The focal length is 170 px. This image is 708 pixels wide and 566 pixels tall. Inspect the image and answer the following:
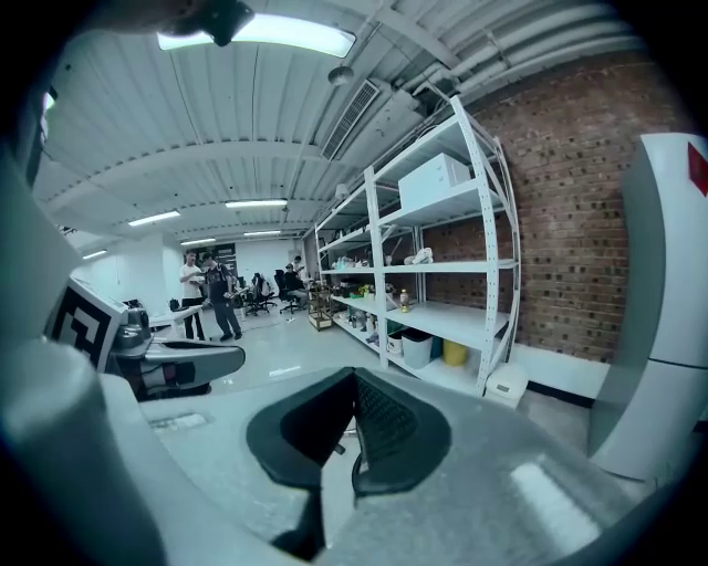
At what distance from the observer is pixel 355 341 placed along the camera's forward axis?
2.31 meters

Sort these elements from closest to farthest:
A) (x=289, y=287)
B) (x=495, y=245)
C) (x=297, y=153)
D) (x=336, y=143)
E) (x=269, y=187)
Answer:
1. (x=495, y=245)
2. (x=336, y=143)
3. (x=297, y=153)
4. (x=269, y=187)
5. (x=289, y=287)

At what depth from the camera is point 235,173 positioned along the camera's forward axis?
2093 millimetres

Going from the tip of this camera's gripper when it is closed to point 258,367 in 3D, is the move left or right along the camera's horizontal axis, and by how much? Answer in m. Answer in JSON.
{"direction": "left", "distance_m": 1.142}

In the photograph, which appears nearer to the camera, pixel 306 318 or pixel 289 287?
pixel 306 318

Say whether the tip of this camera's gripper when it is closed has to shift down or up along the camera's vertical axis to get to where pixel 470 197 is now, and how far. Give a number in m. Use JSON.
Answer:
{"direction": "up", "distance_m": 0.571}

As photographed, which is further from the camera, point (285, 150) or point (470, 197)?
point (285, 150)

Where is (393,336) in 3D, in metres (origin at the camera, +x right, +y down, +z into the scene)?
(0.360, 0.476, 1.539)

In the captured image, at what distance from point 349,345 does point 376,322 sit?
50.2 centimetres

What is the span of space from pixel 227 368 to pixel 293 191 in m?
3.99

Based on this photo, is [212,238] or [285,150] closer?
[285,150]

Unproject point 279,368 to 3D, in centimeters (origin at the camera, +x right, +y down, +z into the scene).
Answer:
(-86.2, 92.5, 168.2)

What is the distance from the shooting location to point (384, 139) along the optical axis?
1.58 meters

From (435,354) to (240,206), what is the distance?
3655 millimetres

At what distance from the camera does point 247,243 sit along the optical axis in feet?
16.06

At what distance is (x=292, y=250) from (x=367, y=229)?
175.44 inches

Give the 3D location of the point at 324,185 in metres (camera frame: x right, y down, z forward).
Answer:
(-0.654, -2.160, 3.180)

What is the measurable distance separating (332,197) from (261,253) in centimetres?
304.2

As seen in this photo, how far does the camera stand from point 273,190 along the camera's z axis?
2984mm

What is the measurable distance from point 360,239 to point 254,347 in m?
2.22

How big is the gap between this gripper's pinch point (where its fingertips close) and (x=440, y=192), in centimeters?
107.3

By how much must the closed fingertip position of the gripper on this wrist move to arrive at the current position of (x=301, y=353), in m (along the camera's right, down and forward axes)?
(-0.703, 0.817, 1.942)

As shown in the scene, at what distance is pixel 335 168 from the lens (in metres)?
2.60

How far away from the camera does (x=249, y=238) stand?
16.088ft

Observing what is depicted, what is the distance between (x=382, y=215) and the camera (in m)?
2.26

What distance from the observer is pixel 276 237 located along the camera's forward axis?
16.654 feet

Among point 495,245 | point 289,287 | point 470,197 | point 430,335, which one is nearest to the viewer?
point 495,245
